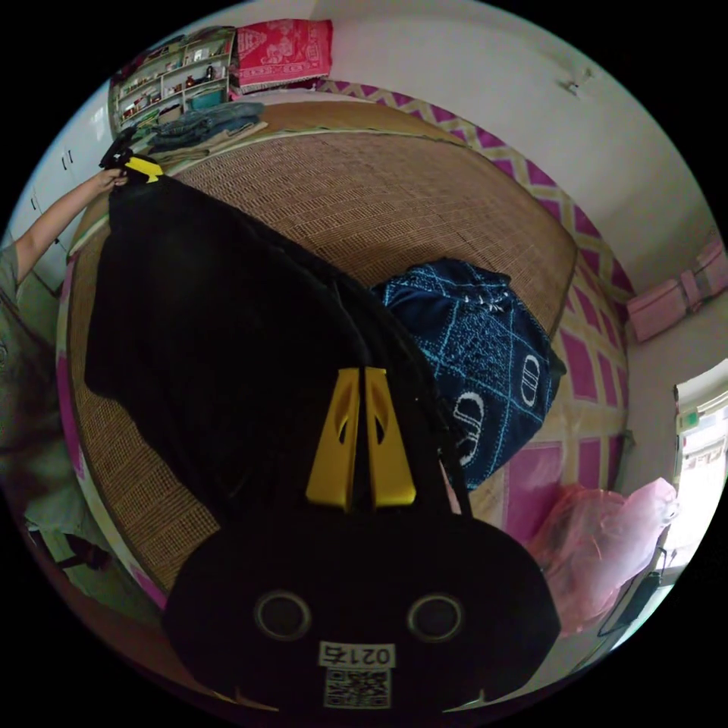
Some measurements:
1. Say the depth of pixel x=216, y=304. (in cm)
27.7 cm
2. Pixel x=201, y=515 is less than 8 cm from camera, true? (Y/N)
N
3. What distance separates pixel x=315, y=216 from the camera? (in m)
0.393 m
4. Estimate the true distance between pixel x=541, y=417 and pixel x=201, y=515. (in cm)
58.8 cm
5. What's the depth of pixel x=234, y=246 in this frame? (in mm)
312 mm
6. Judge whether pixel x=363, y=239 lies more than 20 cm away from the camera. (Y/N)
Y
